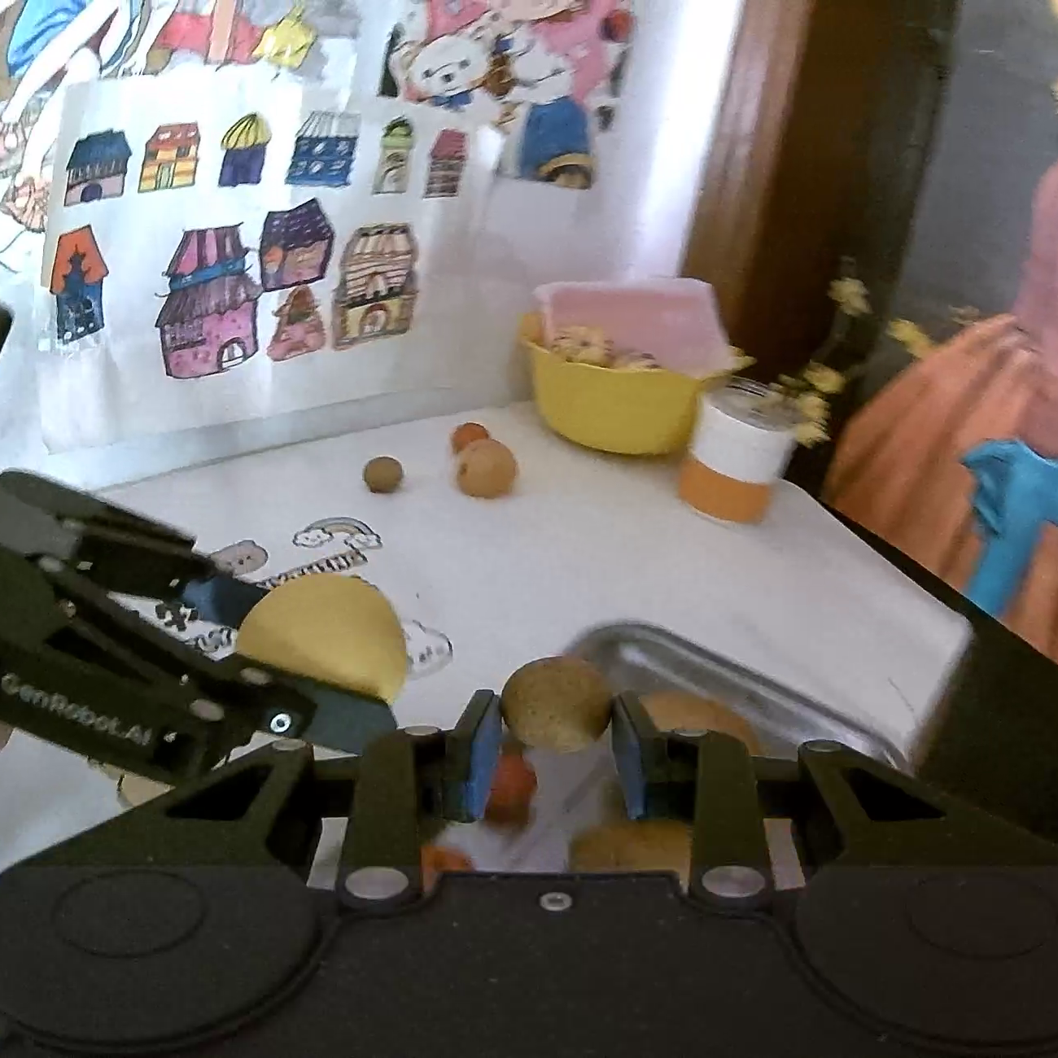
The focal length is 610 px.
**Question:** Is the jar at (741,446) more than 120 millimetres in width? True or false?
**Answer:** false

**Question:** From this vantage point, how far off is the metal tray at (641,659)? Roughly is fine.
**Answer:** 0.34 metres

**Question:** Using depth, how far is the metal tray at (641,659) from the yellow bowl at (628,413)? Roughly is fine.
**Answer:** 0.23 metres

